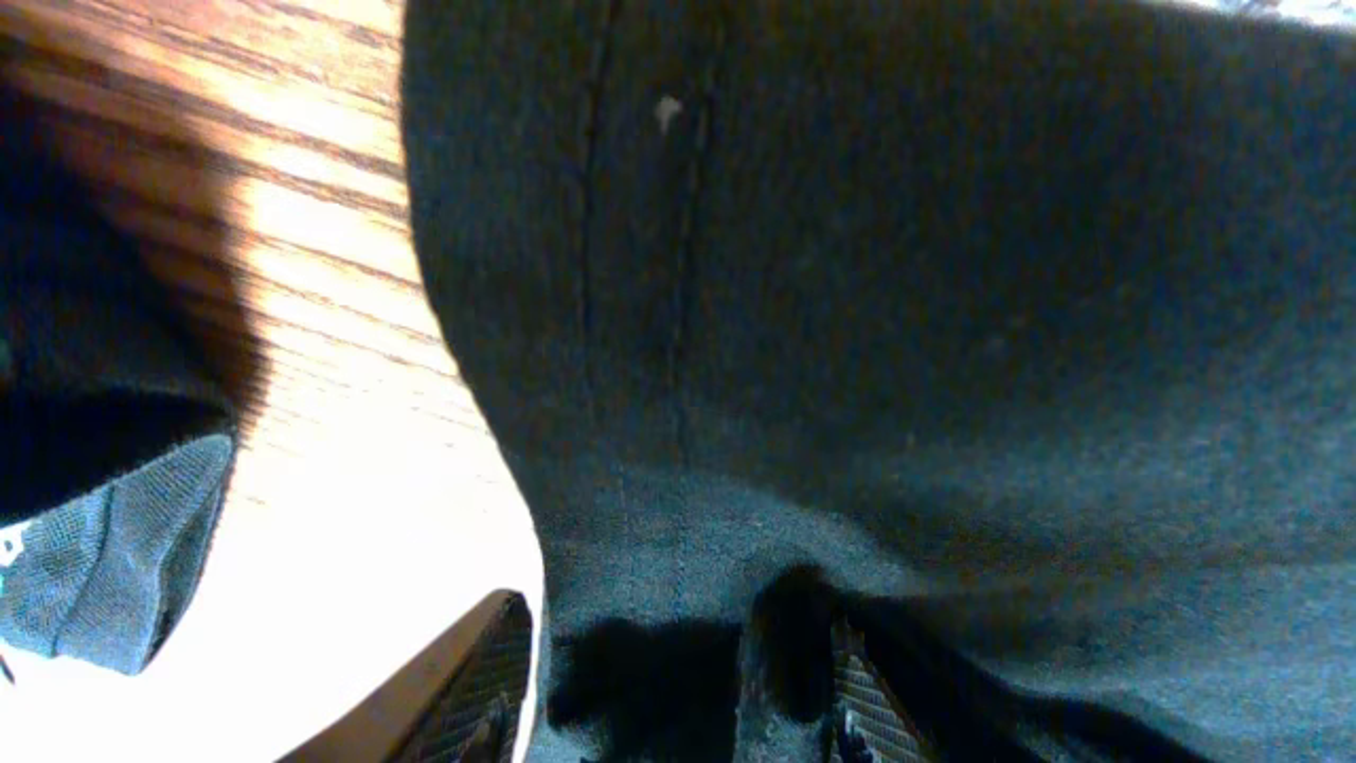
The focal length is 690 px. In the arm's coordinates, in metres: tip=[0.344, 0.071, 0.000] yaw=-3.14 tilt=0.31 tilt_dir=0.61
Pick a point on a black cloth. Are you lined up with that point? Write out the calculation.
Black cloth: pixel (886, 263)
Where the gripper would land: (685, 591)
Offset right in the picture ≈ 0.018 m
Offset up in the picture ≈ 0.053 m
Picture right, in the arm's axes = (cos(yaw), sin(yaw)) = (cos(-3.14), sin(-3.14)) = (-1.000, -0.002)
Picture up, in the arm's axes = (-sin(yaw), cos(yaw)) = (0.002, -1.000)
Move = offset right · picture right + offset up · picture up = 0.018 · (-1.000, -0.002) + 0.053 · (0.002, -1.000) = (-0.018, -0.053) m
New position = tip + move = (0.344, 0.071) + (-0.018, -0.053) = (0.326, 0.018) m
Distance to move = √((-0.018)² + (-0.053)²) = 0.056 m
Lined up (within 0.02 m)? 0.056 ≥ 0.02, so no
